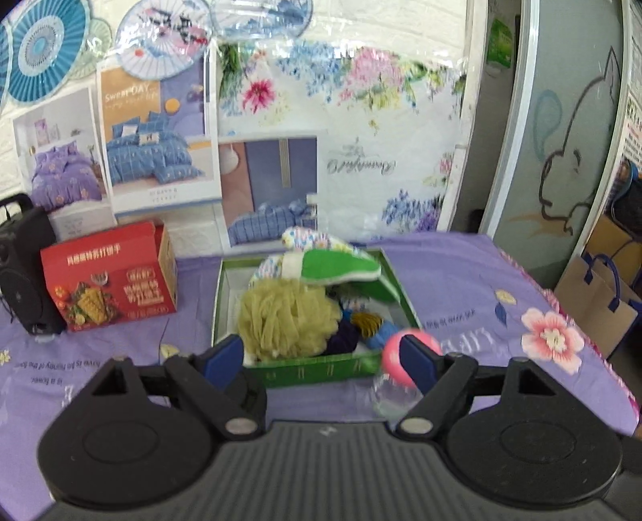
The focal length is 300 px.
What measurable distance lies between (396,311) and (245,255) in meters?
0.312

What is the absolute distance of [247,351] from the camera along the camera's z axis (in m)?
0.340

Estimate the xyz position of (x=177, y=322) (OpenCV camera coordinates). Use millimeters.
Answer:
(-250, 92, 438)

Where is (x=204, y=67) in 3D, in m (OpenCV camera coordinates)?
(-0.194, -0.306, 0.353)

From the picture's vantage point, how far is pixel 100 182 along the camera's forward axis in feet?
1.276

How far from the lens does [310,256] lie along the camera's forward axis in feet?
1.392

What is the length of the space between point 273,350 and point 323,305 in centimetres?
7.8

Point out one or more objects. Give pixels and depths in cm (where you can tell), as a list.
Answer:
- green-and-white slipper (337, 267): 39.1 cm
- pink lid (393, 356)
- black speaker (24, 273)
- red carton (110, 281): 37.5 cm
- green box (317, 371): 35.8 cm
- yellow-green bath pouf (287, 317): 31.9 cm

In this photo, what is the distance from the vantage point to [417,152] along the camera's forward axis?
1.787 feet

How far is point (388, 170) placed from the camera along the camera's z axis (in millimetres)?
550

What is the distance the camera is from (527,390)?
0.075m

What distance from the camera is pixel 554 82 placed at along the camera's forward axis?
52.4 cm

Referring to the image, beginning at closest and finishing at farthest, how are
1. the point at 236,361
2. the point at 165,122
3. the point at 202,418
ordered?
1. the point at 202,418
2. the point at 236,361
3. the point at 165,122

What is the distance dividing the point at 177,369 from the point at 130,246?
39.2 centimetres

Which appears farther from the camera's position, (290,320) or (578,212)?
(578,212)

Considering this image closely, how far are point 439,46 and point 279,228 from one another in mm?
484

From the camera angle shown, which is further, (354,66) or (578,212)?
(578,212)

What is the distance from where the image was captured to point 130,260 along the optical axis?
0.378m
